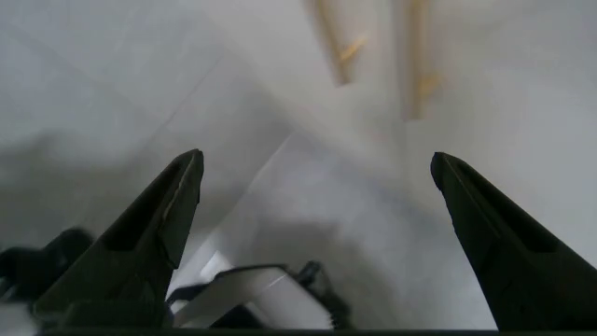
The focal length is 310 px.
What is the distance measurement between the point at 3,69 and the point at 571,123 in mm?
622

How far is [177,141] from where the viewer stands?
67.0cm

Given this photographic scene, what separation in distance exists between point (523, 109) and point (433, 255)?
24.95 inches

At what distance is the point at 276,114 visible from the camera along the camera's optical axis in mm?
840

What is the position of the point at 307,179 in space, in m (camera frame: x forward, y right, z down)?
(0.944, 0.027, 0.038)

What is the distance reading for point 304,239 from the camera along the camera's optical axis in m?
0.885

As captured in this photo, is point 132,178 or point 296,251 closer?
point 132,178

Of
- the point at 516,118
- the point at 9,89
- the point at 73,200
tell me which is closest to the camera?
the point at 516,118

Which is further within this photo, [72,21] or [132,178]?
[132,178]

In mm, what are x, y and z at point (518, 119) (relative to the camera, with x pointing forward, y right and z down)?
(194, 141, -31)

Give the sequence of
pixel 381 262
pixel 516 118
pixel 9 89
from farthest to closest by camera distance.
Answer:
pixel 381 262
pixel 9 89
pixel 516 118

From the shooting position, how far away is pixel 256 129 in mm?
825

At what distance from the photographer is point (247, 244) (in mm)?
956

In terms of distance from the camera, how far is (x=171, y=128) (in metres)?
0.643

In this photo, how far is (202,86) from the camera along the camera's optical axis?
0.638 meters

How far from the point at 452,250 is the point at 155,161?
0.715m

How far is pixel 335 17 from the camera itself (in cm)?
23.0

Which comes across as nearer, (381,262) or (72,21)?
(72,21)

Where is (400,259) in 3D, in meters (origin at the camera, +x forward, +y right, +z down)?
(0.761, 0.255, 0.229)

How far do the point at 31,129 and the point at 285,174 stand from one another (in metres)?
0.638

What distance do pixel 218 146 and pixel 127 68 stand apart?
285 mm

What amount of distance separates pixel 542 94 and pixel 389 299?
685mm

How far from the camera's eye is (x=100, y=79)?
19.76 inches
